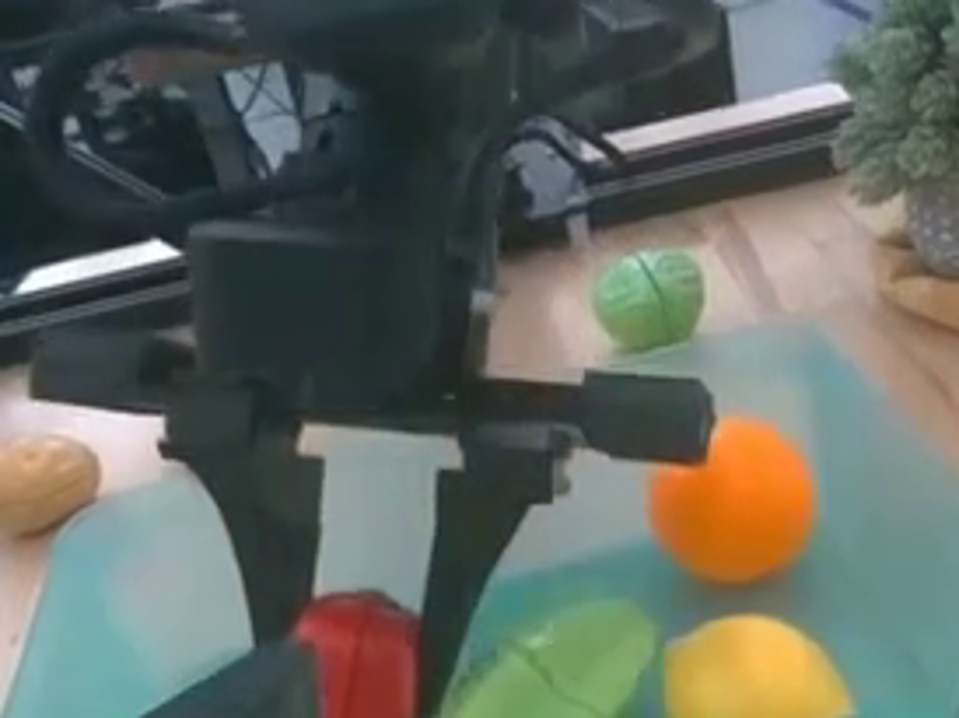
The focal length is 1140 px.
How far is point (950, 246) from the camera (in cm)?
47.3
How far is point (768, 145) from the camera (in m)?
0.683
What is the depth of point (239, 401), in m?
0.296
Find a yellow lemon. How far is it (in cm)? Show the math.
Location: (750, 681)
Opposite edges: (667, 701), (826, 658)
Span in the image = √((826 − 667)² + (701 − 658)²) = 165 px
Real span ≈ 4.3 cm
Distance = focal length × real span ÷ span in the image = 1140 × 4.3 ÷ 165 = 29.7 cm
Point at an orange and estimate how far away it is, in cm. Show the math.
Location: (736, 502)
Opposite edges: (673, 554), (800, 455)
Span in the image = √((800 − 673)² + (554 − 455)²) = 161 px
Real span ≈ 5.1 cm
Distance = focal length × real span ÷ span in the image = 1140 × 5.1 ÷ 161 = 36.1 cm
